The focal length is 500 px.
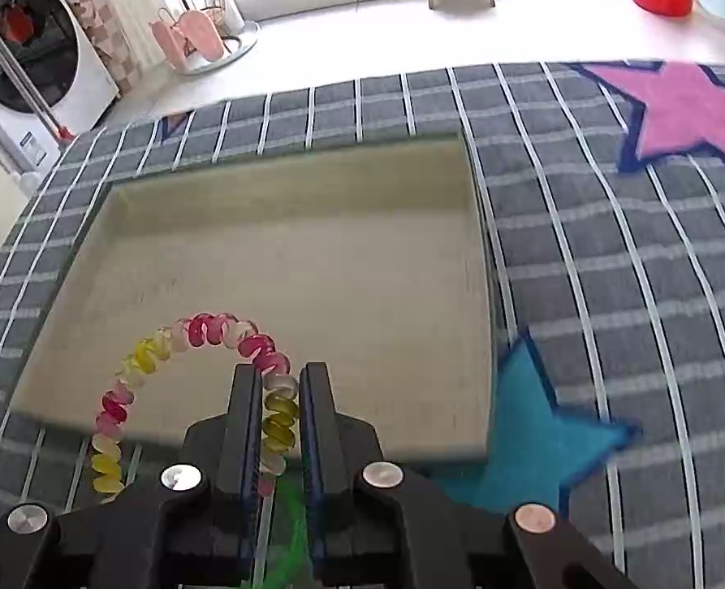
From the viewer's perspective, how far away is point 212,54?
1662 millimetres

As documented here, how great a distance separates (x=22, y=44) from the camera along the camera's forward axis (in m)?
1.201

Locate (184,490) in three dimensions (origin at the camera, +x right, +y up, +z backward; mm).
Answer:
(-27, -31, -70)

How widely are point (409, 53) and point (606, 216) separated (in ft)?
4.488

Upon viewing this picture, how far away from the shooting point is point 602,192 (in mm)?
305

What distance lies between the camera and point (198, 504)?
0.233ft

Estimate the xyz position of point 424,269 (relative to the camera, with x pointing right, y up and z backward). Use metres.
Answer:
(0.037, 0.015, -0.301)

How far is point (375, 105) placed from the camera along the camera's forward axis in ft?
1.336

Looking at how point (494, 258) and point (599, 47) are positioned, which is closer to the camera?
point (494, 258)

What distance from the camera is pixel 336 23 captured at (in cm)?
169.0

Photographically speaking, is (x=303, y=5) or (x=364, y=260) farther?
(x=303, y=5)

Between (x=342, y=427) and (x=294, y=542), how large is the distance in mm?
163

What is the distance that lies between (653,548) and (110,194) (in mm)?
448

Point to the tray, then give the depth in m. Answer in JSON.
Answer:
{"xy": [289, 180], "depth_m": 0.349}

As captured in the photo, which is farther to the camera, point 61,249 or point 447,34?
point 447,34

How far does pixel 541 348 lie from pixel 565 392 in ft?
0.094

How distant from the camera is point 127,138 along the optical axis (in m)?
0.473

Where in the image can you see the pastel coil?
(200,341)

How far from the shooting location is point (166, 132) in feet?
1.515
